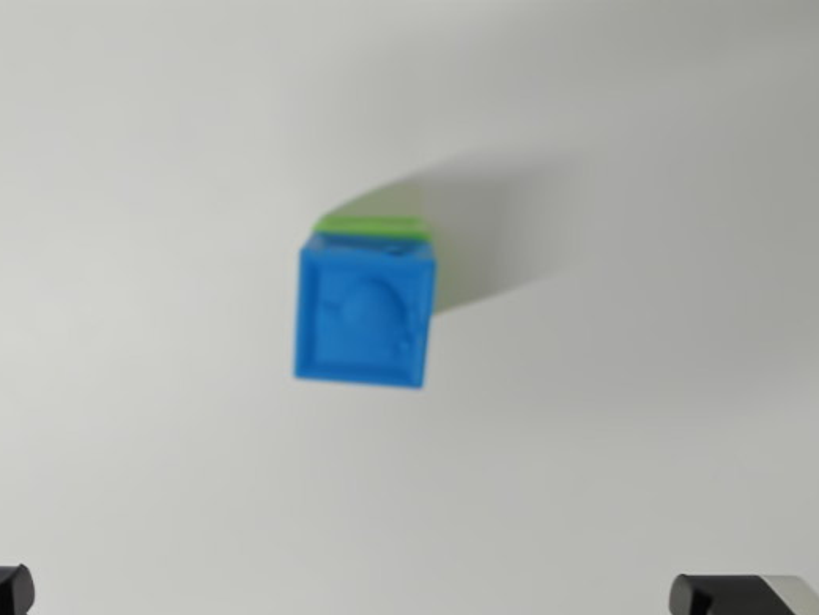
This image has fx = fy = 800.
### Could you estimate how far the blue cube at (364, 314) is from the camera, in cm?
32.0 centimetres

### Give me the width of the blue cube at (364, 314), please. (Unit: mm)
52 millimetres

